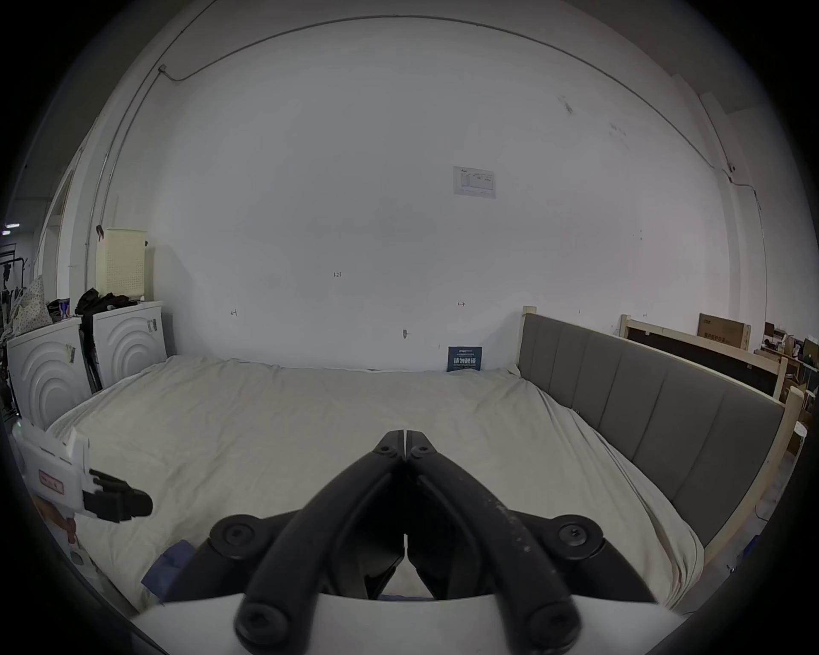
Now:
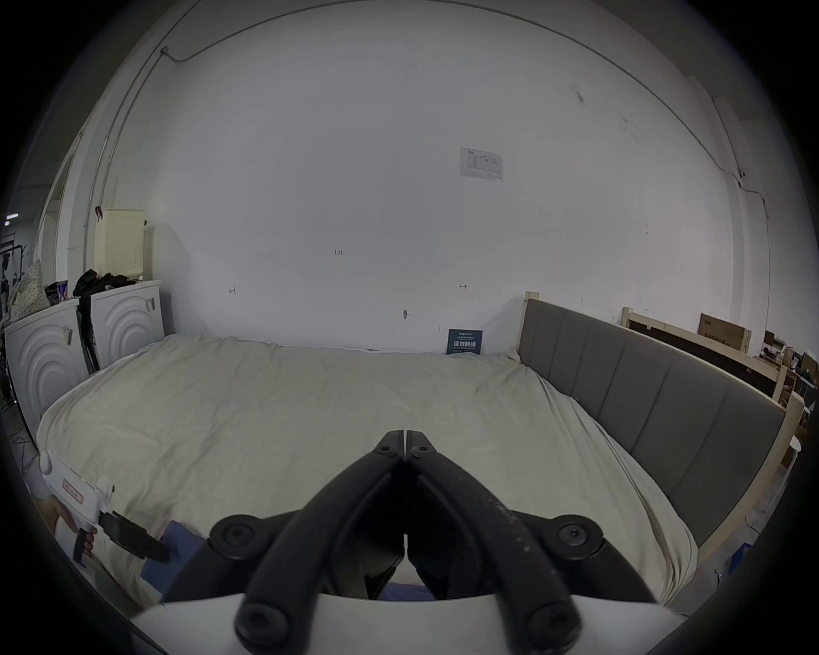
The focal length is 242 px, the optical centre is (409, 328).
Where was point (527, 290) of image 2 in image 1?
[525, 304]
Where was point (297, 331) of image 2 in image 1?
[299, 353]
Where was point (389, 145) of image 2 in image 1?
[383, 166]
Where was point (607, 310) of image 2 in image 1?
[605, 319]
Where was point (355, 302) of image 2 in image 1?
[355, 323]
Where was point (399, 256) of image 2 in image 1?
[397, 277]
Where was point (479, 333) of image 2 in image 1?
[478, 349]
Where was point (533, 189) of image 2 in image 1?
[526, 204]
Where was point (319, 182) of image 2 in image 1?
[316, 205]
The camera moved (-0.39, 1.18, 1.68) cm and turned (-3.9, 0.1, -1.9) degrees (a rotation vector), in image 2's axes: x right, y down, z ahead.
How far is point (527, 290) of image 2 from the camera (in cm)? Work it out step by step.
In image 1: (525, 304)
Lens distortion: too large to triangulate
Depth ≈ 115.0 cm
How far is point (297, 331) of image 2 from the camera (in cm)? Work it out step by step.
In image 1: (299, 353)
Lens distortion: too large to triangulate
Depth ≈ 118.0 cm
